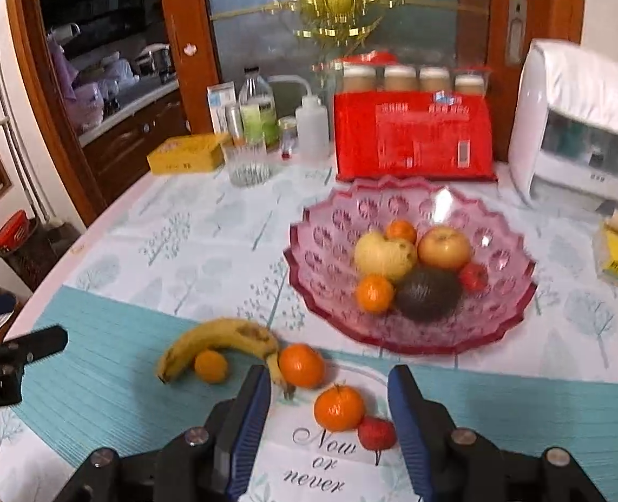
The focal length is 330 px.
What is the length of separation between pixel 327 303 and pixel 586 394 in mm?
311

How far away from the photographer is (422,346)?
0.247 m

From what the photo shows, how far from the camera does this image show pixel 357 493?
0.724 feet

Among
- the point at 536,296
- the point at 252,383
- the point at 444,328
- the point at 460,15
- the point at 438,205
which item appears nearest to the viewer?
the point at 252,383

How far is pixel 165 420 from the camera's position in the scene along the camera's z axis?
284 mm

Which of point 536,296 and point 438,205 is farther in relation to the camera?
point 438,205

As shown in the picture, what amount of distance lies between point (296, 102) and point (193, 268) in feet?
1.391

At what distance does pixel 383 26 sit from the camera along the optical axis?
0.548 m

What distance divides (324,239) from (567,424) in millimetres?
352

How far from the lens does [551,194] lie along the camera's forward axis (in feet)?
1.491

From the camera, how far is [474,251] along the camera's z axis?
379 mm

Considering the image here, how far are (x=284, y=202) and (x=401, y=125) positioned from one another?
233mm

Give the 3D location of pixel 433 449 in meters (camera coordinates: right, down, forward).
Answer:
(0.031, 0.049, 0.067)

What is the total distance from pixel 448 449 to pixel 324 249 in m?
0.331

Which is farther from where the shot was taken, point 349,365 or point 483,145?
point 483,145

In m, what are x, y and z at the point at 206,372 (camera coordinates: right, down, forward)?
(-0.103, 0.118, 0.300)

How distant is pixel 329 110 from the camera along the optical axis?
71.2cm

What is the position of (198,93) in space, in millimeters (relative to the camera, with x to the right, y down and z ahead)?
(-284, -408, 746)

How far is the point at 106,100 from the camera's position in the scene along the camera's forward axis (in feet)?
4.178

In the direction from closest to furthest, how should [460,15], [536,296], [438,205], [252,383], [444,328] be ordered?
1. [252,383]
2. [444,328]
3. [536,296]
4. [438,205]
5. [460,15]

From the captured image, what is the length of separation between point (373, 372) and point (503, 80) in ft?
1.998

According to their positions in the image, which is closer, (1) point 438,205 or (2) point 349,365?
(2) point 349,365

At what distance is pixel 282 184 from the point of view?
0.592 metres
